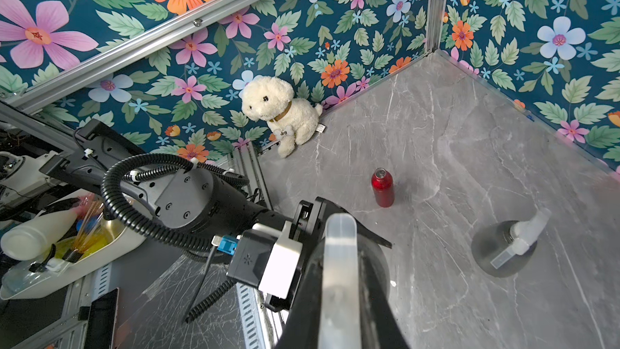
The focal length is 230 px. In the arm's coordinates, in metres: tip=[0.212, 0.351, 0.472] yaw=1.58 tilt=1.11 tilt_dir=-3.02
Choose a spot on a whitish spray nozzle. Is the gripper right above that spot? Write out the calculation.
Whitish spray nozzle: at (339, 261)
Going straight down, the gripper lands at: (335, 272)
Error right in the image: about 0.007 m
Error up in the image: about 0.000 m
Image right, in the arm's axes = (cos(yaw), sin(yaw)) = (cos(1.58), sin(1.58)) = (-0.009, 1.000)
Image up, in the arm's axes = (-sin(yaw), cos(yaw)) = (-1.000, -0.009)
Move = error right * image right + error up * image up = 0.007 * (-0.009, 1.000) + 0.000 * (-1.000, -0.009) = (0.000, 0.007) m
Goal = tip + move = (0.212, 0.351) + (0.000, 0.007) = (0.212, 0.358) m
Distance to move = sqrt(0.000^2 + 0.007^2) = 0.007 m
Lined up (within 0.02 m)? 0.007 < 0.02, so yes
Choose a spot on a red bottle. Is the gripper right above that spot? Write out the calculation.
Red bottle: at (381, 187)
Going straight down, the gripper lands at: (335, 272)
Error right in the image: about 0.021 m
Error up in the image: about 0.205 m
Image right, in the arm's axes = (cos(yaw), sin(yaw)) = (cos(1.58), sin(1.58)) = (-0.009, 1.000)
Image up, in the arm's axes = (-sin(yaw), cos(yaw)) = (-1.000, -0.009)
Move = error right * image right + error up * image up = 0.021 * (-0.009, 1.000) + 0.205 * (-1.000, -0.009) = (-0.205, 0.019) m
Goal = tip + move = (0.212, 0.351) + (-0.205, 0.019) = (0.007, 0.370) m
Distance to move = sqrt((-0.205)^2 + 0.019^2) = 0.206 m
Lined up (within 0.02 m)? 0.206 >= 0.02, so no
